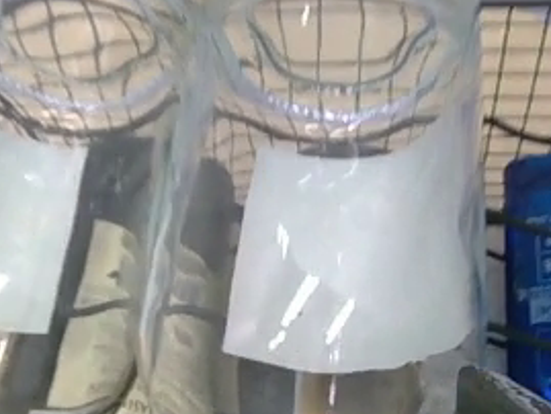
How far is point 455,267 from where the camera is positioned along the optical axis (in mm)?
246

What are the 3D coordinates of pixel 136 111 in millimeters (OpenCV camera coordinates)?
(-46, -31, 288)

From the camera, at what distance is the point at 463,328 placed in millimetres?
241

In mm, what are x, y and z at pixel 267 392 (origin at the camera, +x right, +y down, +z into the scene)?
(-2, 46, 216)

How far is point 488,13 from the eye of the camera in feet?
1.630

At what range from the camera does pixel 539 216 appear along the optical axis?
1.132ft

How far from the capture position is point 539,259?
1.102 feet

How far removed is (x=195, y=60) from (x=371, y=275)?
0.327 ft

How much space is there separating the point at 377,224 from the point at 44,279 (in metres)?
0.097

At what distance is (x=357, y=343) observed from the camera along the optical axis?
0.223 metres

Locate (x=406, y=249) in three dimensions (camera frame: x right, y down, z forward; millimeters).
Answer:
(35, 12, 239)

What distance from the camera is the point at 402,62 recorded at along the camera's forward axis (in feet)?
0.873

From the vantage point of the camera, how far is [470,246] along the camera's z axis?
256mm

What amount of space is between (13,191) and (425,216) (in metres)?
0.121

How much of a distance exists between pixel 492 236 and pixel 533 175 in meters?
0.035

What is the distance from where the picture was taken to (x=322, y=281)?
230 mm

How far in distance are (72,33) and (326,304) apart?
127 millimetres
